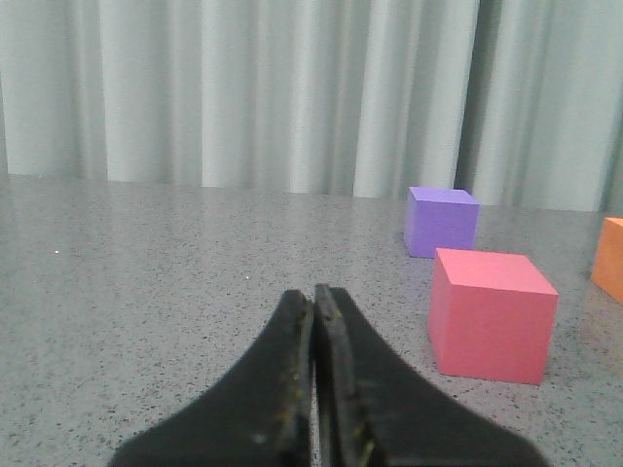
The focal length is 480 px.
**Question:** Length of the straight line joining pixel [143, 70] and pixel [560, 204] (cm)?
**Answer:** approximately 64.7cm

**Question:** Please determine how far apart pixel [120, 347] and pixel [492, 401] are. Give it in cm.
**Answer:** approximately 22.7cm

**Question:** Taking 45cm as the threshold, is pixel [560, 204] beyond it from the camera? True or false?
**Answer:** true

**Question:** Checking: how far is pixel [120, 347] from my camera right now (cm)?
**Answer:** approximately 30.4cm

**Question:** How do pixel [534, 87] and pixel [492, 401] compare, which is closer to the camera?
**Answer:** pixel [492, 401]

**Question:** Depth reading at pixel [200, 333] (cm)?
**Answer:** approximately 32.6cm

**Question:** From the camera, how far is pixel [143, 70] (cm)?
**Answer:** approximately 70.1cm

